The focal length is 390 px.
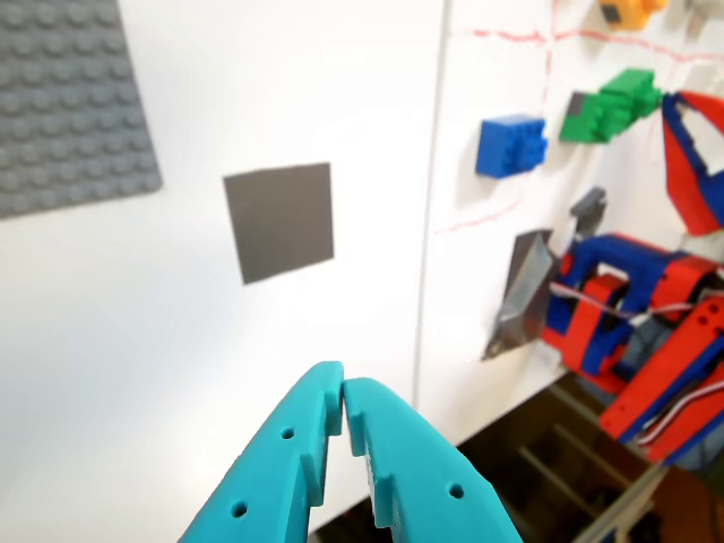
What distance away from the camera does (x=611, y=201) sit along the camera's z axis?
0.323 meters

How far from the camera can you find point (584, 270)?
30.0 centimetres
